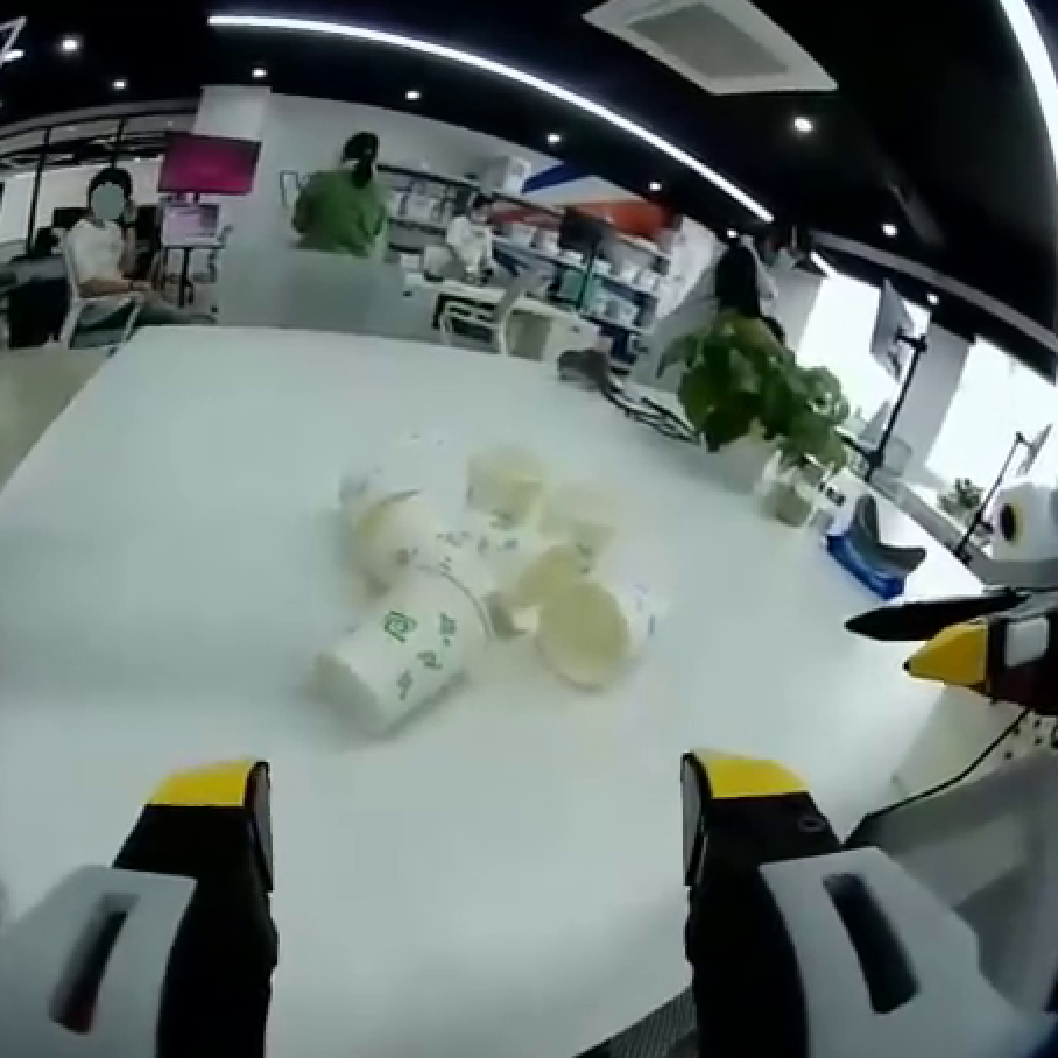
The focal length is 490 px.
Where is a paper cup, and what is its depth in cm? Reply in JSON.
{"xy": [425, 635], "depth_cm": 25.6}
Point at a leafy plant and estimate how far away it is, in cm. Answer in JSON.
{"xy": [742, 390], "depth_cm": 69.5}
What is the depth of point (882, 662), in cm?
44.2
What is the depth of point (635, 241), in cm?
450.2
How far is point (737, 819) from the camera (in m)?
0.070
